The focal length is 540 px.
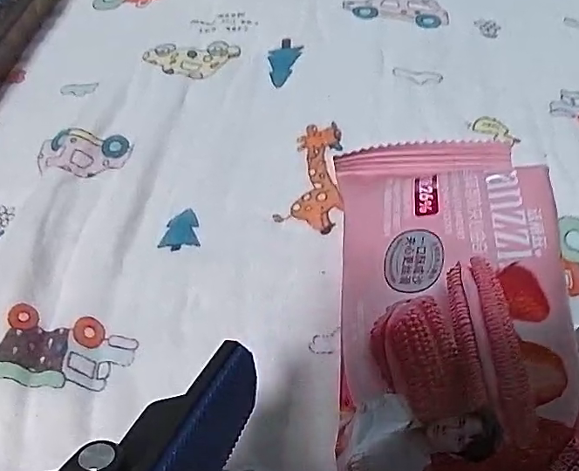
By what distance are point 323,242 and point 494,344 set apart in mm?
75

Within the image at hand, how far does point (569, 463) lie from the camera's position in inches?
4.16

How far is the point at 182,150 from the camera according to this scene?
0.691ft

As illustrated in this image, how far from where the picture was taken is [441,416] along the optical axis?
116 millimetres

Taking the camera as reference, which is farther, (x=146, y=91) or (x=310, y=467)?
(x=146, y=91)

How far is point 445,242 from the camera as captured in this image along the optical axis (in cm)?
13.7

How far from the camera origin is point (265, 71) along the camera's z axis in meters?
0.234

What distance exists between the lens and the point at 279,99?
0.728ft

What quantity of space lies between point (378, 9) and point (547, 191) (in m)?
0.161

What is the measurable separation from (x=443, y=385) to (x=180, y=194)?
0.120 metres

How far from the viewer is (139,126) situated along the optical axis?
0.726 ft

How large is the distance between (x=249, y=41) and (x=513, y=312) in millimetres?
184

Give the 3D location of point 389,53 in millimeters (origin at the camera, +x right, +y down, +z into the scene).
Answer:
(44, -84, 235)

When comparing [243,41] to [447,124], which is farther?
[243,41]

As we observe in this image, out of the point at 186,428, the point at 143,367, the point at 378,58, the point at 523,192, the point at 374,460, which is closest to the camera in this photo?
the point at 186,428

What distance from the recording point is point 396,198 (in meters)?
0.152

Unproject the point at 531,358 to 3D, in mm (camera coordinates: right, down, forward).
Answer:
(56, 30, 117)

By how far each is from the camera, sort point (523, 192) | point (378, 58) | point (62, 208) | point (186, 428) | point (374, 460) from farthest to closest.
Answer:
point (378, 58) > point (62, 208) > point (523, 192) > point (374, 460) > point (186, 428)

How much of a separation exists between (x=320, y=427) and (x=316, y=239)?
64mm

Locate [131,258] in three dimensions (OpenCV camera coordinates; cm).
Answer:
(-5.6, 0.8, 18.4)

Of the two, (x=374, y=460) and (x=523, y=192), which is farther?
(x=523, y=192)

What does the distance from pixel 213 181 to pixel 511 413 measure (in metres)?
0.133

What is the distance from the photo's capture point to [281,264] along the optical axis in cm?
17.7
